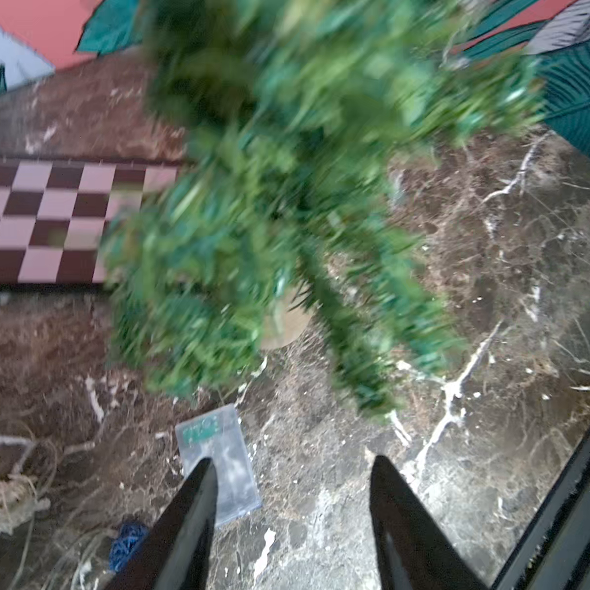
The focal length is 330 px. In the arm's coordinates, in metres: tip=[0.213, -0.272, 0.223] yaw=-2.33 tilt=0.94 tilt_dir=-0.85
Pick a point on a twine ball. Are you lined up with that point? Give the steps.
Twine ball: at (4, 501)
Going straight down, the gripper lands at: (262, 467)
Gap right in the picture ≈ -0.186 m
Gap up in the picture ≈ -0.021 m
Picture right, in the arm's axes = (cos(yaw), sin(yaw)) = (cos(-2.33), sin(-2.33)) = (-0.688, -0.725)
Picture up, in the arm's axes = (-sin(yaw), cos(yaw)) = (0.725, -0.688)
Move = gap right × picture right + gap up × picture up = -0.186 × (-0.688, -0.725) + (-0.021) × (0.725, -0.688) = (0.113, 0.149) m
Target = tip + move = (0.213, -0.272) + (0.113, 0.149) = (0.326, -0.123) m
Length of the move = √(0.113² + 0.149²) = 0.187 m
Lined up (within 0.02 m)? 0.187 ≥ 0.02, so no
